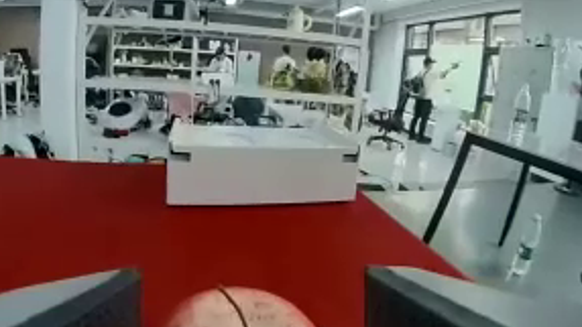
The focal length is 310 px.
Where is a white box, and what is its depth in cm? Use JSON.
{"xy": [259, 167], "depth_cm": 37.3}
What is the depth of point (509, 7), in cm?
395.2
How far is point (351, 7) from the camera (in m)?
4.529
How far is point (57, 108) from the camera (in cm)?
185.3
